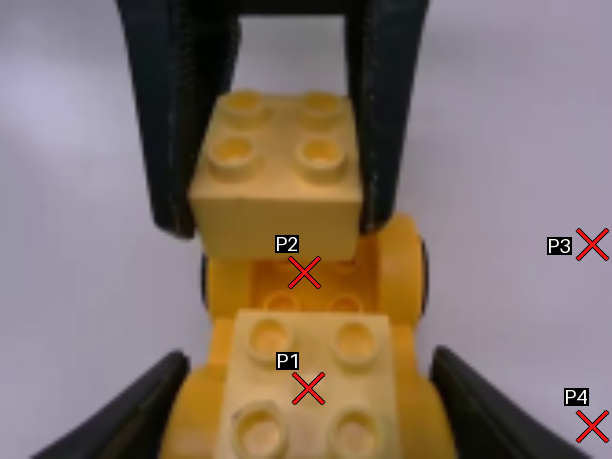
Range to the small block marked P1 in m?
Roughly 0.067 meters.
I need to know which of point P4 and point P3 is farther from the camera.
Point P3.
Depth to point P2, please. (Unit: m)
Roughly 0.100 meters.
